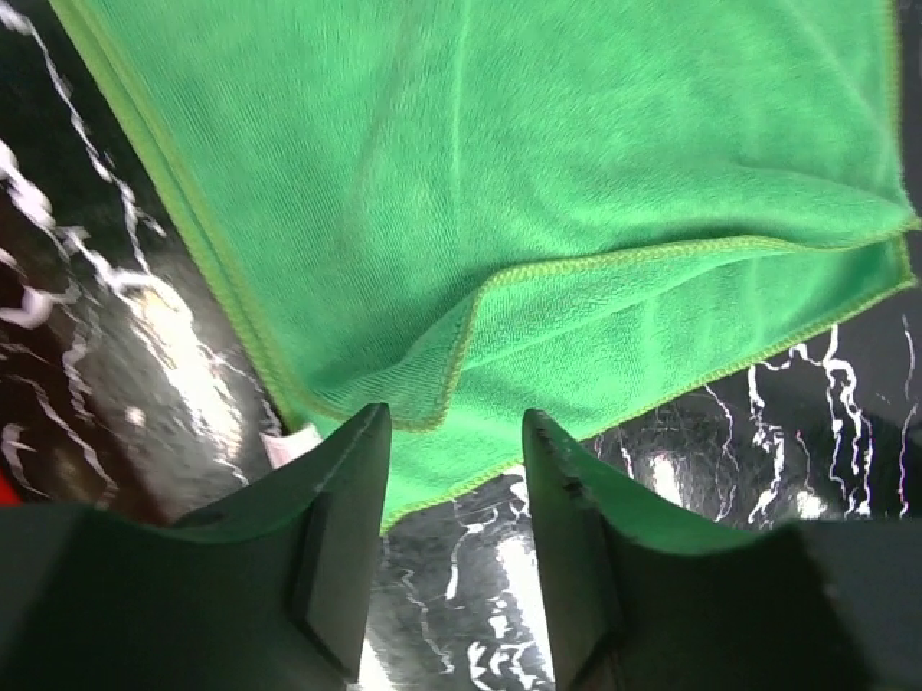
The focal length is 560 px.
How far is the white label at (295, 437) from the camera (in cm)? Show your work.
Real size ≈ 2.0 cm
Endpoints: (267, 452), (316, 427)
Apparent size = √((316 − 267)² + (452 − 427)²) = 55 px
Depth = focal length × real size ÷ apparent size = 560 × 2.0 ÷ 55 = 20.4 cm
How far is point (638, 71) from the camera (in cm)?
21.2
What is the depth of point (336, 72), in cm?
18.6
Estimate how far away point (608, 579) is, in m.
0.068
